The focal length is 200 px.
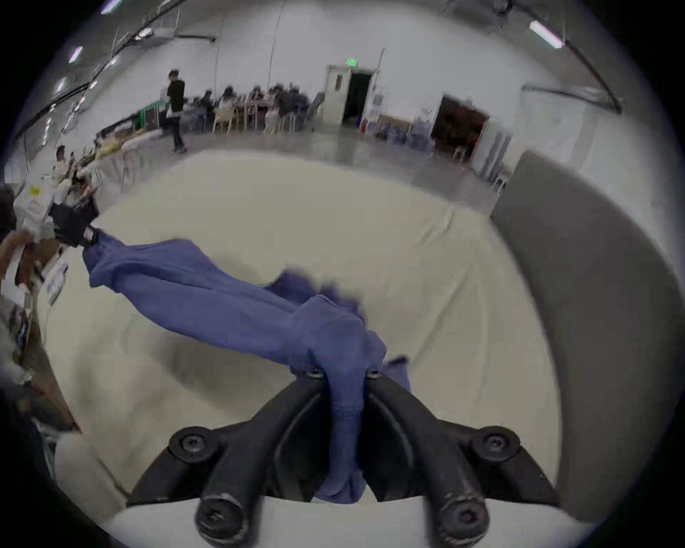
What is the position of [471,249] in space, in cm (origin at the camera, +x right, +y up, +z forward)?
(48.6, 9.3, 66.2)

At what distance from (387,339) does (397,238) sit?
1.136 ft

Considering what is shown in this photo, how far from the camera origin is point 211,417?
8.68 inches

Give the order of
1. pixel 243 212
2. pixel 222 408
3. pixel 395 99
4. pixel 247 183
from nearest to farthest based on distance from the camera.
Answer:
pixel 222 408, pixel 243 212, pixel 247 183, pixel 395 99

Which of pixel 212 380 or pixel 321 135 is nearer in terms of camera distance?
pixel 212 380

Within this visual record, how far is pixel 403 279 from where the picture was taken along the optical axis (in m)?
0.493

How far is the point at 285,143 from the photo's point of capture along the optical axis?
3.167 meters

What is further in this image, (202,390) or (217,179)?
(217,179)

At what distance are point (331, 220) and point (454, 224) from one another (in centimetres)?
54.1

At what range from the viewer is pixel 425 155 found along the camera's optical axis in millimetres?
4753

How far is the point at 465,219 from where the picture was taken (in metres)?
0.850

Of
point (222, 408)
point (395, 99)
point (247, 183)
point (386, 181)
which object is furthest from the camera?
point (395, 99)

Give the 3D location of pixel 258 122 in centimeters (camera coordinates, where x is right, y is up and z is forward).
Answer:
(-210.5, 382.9, 389.2)

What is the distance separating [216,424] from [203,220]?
56.8 cm

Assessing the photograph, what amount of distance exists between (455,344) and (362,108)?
7233 mm

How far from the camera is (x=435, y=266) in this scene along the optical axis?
0.552m

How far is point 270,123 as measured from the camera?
3.476m

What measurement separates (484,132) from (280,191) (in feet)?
22.718

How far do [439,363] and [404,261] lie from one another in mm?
285

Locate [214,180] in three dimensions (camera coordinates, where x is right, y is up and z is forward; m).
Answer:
(-0.571, 0.416, 0.726)

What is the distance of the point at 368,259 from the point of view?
0.524 metres

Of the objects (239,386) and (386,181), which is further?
(386,181)

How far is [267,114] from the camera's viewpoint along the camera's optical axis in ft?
10.848
